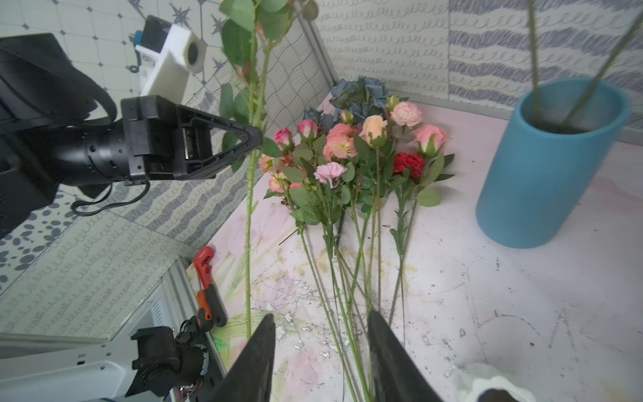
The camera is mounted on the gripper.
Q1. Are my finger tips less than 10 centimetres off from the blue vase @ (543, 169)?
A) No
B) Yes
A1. A)

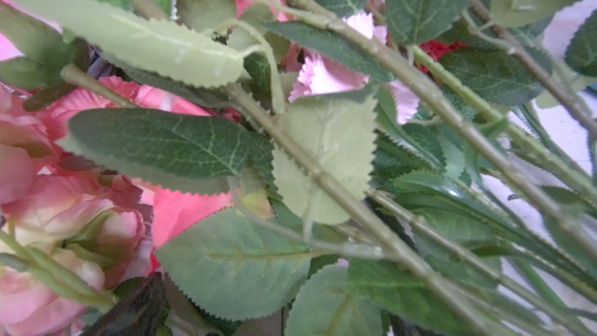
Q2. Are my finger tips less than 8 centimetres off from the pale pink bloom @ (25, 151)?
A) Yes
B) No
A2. B)

